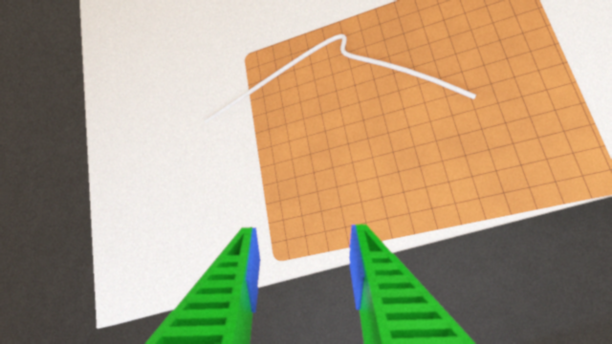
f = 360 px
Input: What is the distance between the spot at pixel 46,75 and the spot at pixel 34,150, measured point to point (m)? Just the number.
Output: 0.43
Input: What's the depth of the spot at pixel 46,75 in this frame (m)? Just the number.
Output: 2.00
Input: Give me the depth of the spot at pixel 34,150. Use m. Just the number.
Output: 1.89
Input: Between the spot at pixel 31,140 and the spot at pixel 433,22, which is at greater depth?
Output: spot at pixel 31,140
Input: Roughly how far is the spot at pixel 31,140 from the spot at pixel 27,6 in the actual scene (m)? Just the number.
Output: 0.93
